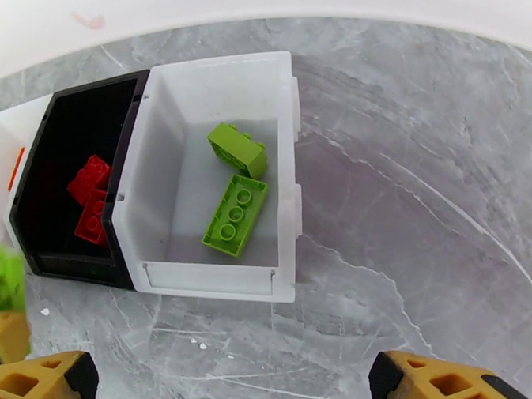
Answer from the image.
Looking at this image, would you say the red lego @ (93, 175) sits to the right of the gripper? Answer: Nope
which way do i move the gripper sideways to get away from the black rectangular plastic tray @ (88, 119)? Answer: Right
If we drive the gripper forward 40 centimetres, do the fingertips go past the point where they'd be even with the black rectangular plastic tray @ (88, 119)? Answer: Yep
